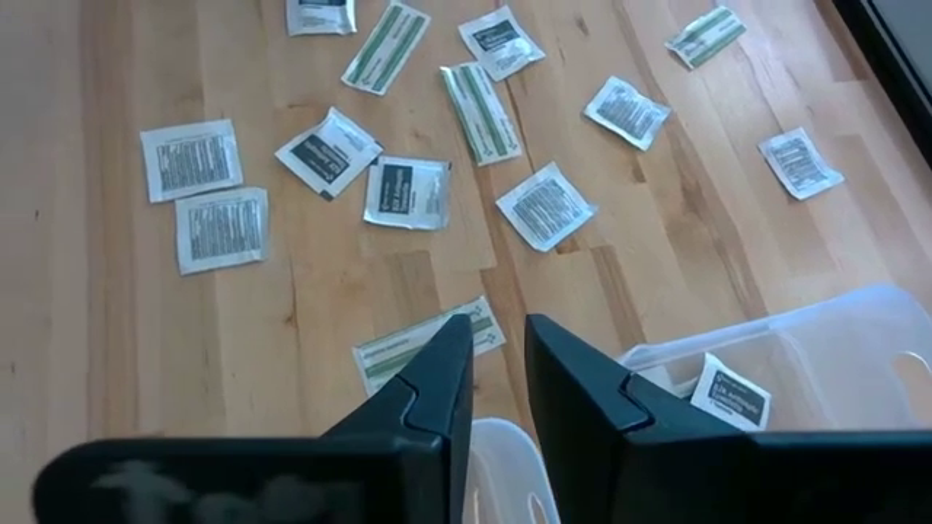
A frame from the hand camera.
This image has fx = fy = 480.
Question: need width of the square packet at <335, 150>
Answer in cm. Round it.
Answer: 6 cm.

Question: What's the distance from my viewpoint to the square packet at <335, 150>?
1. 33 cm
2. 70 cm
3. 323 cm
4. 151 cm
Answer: 1. 33 cm

